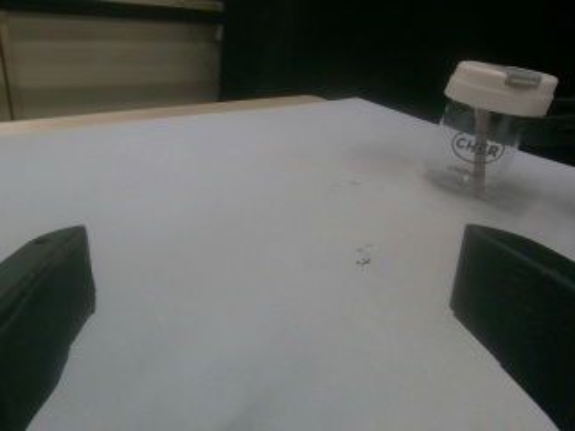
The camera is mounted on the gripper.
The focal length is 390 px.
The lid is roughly 3.6cm across.
